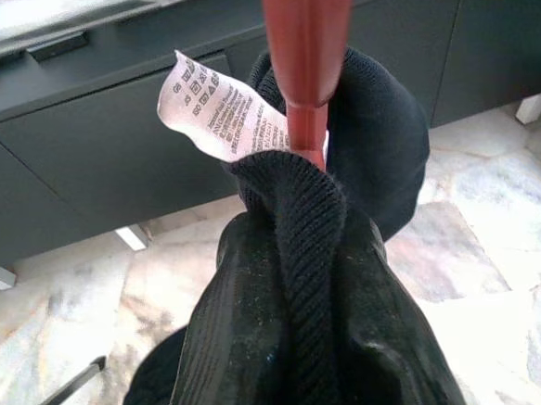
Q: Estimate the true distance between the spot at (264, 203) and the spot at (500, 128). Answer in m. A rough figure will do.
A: 1.16 m
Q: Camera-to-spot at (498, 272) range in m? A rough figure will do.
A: 0.80 m
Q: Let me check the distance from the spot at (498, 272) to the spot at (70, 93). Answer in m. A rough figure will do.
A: 0.87 m
